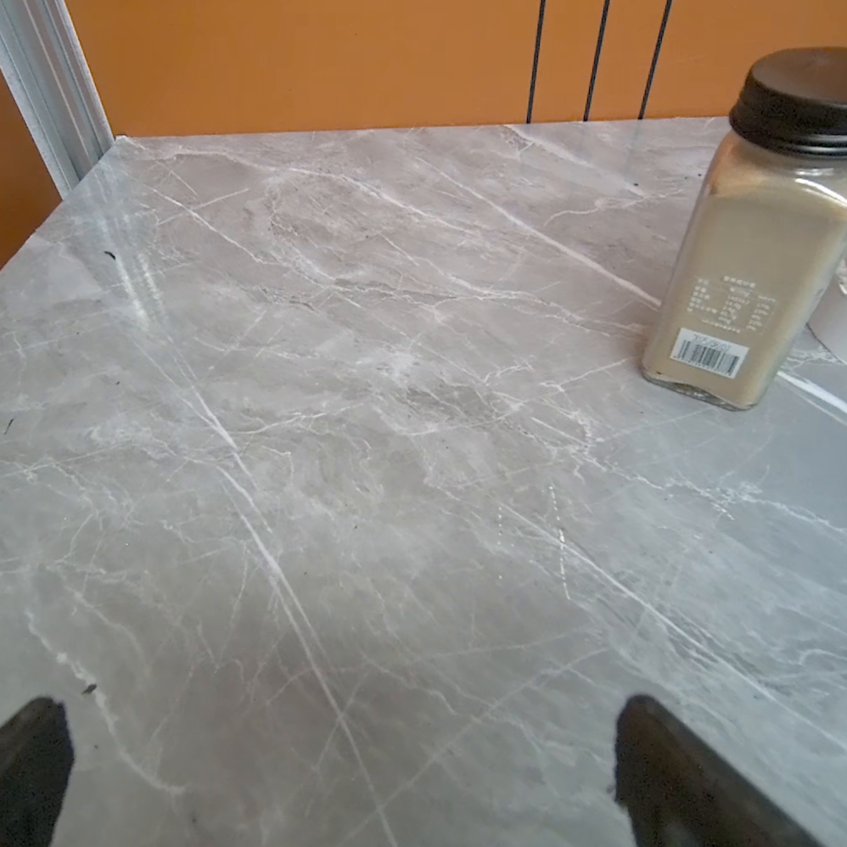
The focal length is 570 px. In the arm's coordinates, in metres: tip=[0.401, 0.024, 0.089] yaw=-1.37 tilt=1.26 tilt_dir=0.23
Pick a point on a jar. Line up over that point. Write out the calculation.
Jar: pixel (773, 240)
Where the gripper would land: (365, 836)
Error right in the image ~ 0.136 m
Error up in the image ~ 0.123 m
Image right, in the arm's axes = (cos(yaw), sin(yaw)) = (cos(-1.37), sin(-1.37)) = (0.199, -0.980)
Image up, in the arm's axes = (-sin(yaw), cos(yaw)) = (0.980, 0.199)
Move = error right * image right + error up * image up = 0.136 * (0.199, -0.980) + 0.123 * (0.980, 0.199) = (0.148, -0.109) m
Target = tip + move = (0.401, 0.024) + (0.148, -0.109) = (0.549, -0.085) m
Length of the move = sqrt(0.148**2 + (-0.109)**2) = 0.184 m
Lined up before the move (within 0.02 m)? 0.184 >= 0.02, so no
